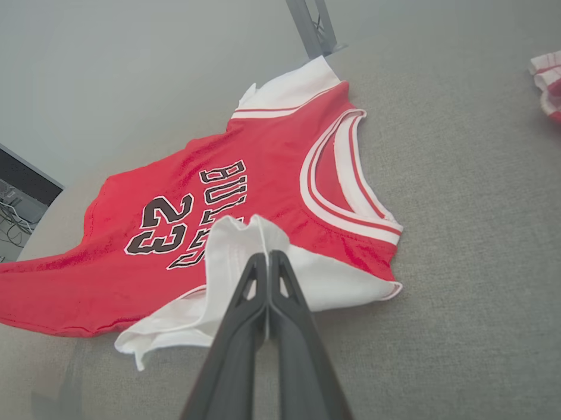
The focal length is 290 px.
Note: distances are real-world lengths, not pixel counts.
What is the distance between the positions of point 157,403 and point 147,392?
0.052 feet

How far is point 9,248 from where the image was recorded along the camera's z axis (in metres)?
1.739

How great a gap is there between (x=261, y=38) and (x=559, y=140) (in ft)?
2.103

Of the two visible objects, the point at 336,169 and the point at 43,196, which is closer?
the point at 336,169

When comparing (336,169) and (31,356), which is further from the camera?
(31,356)

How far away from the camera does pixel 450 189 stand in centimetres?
23.2

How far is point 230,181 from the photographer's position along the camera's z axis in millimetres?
347

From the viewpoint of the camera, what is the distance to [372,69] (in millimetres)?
372

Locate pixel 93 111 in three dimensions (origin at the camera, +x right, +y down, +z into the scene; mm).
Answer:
(-538, -283, 834)

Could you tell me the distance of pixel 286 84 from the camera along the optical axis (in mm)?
386

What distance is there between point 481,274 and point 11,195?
2.027 m

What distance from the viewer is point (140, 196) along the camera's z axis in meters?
0.410

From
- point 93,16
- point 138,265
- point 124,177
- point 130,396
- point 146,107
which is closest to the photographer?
point 130,396

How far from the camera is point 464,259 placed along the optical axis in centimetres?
20.2

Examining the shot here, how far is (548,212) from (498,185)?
35mm

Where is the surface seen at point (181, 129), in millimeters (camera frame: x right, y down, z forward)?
(-181, -145, 538)

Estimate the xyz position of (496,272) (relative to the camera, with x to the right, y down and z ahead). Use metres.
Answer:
(0.138, 0.040, 0.190)

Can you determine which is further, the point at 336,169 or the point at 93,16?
the point at 93,16

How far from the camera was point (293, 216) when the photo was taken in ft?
0.892

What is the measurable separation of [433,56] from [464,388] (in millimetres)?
325

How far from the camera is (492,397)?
0.162 m

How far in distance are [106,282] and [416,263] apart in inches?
11.86

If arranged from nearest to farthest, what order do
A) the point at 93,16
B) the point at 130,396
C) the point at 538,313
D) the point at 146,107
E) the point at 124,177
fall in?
the point at 538,313, the point at 130,396, the point at 124,177, the point at 93,16, the point at 146,107
